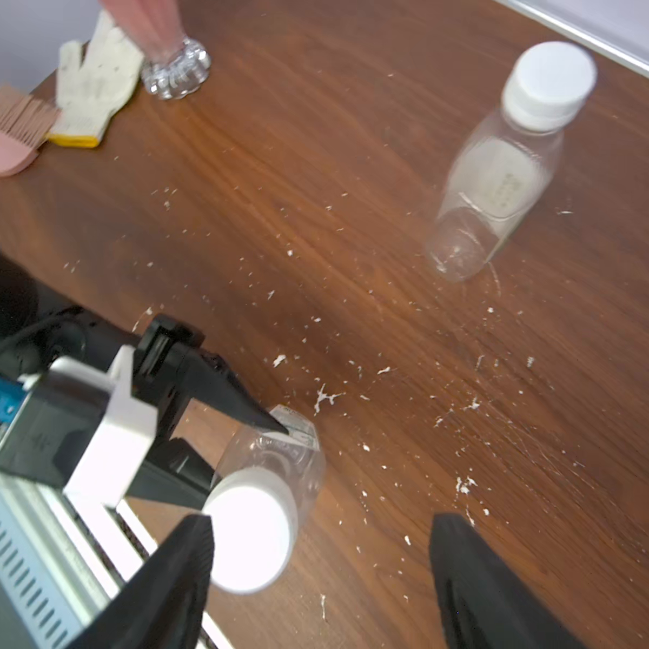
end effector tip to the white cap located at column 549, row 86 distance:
240 mm.
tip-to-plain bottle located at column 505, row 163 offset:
Right by 126 mm, up by 71 mm and forward by 191 mm.
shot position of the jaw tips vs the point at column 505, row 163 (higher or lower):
Lower.
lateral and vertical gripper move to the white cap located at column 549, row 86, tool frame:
Right by 130 mm and up by 109 mm.
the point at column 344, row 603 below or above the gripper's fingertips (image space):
Below.
